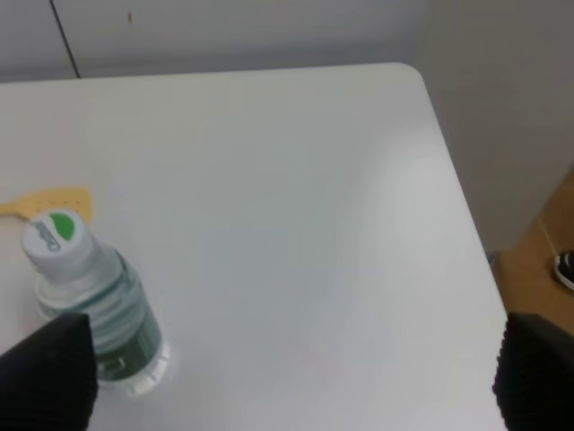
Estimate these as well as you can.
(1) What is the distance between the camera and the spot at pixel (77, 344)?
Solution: 10.9 cm or so.
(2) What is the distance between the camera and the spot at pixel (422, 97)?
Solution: 61.1 cm or so.
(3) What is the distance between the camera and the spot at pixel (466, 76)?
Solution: 78.2 cm or so.
